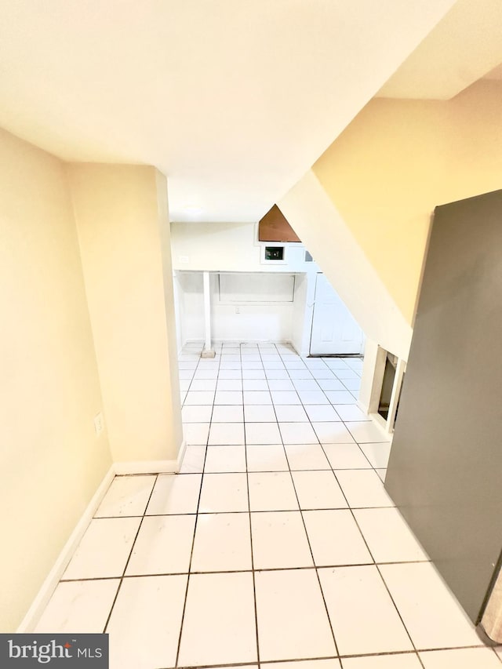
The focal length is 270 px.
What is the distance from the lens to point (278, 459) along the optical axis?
6.72ft

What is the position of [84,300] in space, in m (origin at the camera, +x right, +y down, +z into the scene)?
(-0.91, -0.19, 1.51)

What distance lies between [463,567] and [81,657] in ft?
5.13

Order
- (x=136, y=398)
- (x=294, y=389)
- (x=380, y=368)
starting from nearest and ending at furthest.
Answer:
(x=136, y=398) < (x=380, y=368) < (x=294, y=389)

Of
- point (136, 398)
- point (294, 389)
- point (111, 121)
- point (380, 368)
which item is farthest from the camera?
point (294, 389)

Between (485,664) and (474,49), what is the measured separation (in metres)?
2.31

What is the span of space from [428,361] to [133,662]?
1.74 m

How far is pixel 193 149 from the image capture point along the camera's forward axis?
1162mm

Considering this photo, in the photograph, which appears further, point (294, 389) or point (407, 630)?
point (294, 389)

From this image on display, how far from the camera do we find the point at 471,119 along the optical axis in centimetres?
131

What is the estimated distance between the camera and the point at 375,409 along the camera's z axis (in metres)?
2.60

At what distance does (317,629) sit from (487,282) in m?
1.56

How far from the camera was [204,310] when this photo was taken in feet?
14.9

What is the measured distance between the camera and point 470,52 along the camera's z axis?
3.39 ft

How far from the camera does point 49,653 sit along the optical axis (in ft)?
3.36

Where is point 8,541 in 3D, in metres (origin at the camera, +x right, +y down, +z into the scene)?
(-0.88, 0.75, 1.00)

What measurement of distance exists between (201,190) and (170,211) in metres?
1.06

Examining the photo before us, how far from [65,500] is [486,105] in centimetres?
276

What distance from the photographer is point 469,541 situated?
1.15 metres

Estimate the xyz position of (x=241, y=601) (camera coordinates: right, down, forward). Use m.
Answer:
(-0.04, 1.17, 1.20)

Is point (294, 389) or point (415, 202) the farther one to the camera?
point (294, 389)

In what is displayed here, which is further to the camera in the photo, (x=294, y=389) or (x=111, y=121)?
(x=294, y=389)

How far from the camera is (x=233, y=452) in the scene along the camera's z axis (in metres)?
2.11
